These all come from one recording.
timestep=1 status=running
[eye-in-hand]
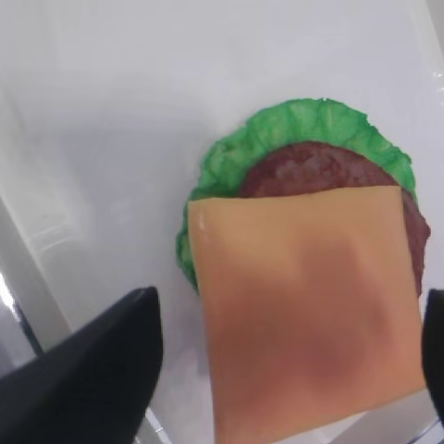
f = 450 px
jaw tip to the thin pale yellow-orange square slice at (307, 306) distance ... 2.2 centimetres
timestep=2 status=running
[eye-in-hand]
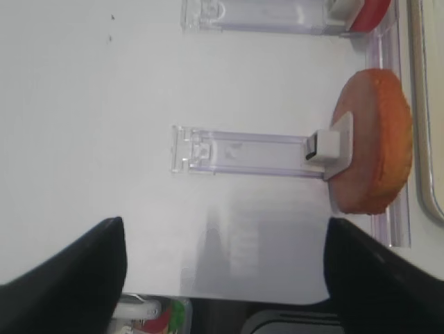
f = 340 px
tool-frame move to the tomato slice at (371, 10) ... 11.6 centimetres to the right / 7.4 centimetres up / 18.4 centimetres forward
